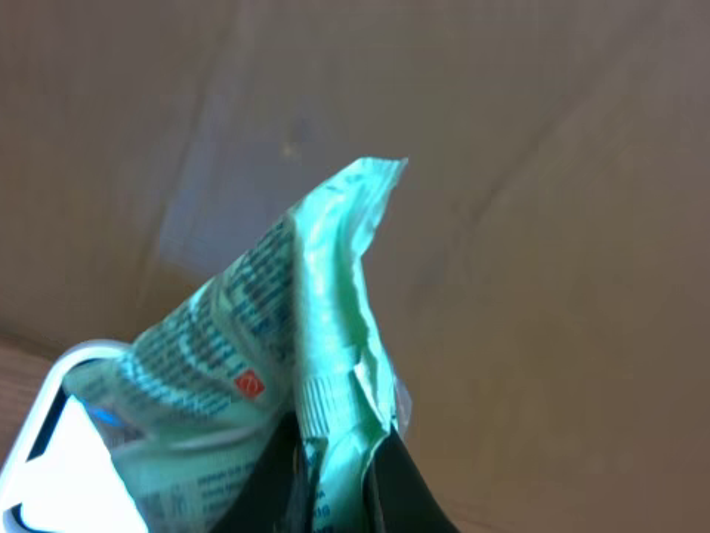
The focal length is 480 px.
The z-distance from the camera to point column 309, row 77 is two hundred nineteen millimetres.
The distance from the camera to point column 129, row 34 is two hundred fifteen millimetres.
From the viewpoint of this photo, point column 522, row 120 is two hundred twenty millimetres away.
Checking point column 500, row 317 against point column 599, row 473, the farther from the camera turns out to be point column 599, row 473.
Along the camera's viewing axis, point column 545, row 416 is three hundred thirty-one millimetres out.
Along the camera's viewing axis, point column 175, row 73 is two hundred twenty-three millimetres out.
